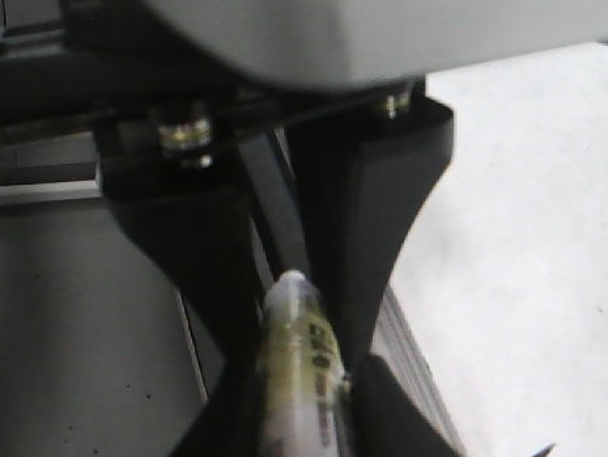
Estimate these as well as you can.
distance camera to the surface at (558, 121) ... 26.3 cm
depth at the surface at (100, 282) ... 129.3 cm
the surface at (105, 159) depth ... 10.5 cm
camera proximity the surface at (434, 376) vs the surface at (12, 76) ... the surface at (12, 76)
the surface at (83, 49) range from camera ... 9.8 cm
